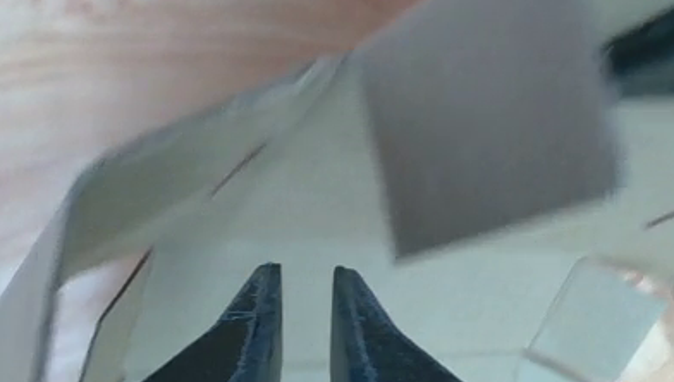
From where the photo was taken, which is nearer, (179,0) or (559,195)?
(559,195)

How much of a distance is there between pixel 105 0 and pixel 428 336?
0.185 m

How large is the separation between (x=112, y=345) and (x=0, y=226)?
0.062m

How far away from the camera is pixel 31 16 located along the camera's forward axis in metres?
0.276

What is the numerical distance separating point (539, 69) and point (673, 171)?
161mm

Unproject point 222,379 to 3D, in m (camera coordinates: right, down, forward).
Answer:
(-0.014, 0.022, 0.088)

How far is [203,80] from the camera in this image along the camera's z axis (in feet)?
0.953

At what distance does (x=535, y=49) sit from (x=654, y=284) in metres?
0.260

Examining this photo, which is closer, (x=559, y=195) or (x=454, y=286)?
(x=559, y=195)

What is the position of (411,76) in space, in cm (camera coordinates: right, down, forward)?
(1.2, -1.8, 12.0)

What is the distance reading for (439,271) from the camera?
0.301 metres

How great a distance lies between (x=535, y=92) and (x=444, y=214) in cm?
2.5

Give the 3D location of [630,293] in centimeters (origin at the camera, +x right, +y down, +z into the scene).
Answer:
(12.4, 4.3, 31.8)

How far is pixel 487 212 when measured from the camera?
0.108 meters

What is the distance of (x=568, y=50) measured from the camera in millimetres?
95

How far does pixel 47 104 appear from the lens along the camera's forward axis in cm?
27.9

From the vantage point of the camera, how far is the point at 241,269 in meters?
0.291

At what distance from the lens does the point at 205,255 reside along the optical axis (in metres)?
0.285

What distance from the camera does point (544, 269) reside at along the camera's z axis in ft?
1.016

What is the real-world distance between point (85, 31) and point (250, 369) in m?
0.222
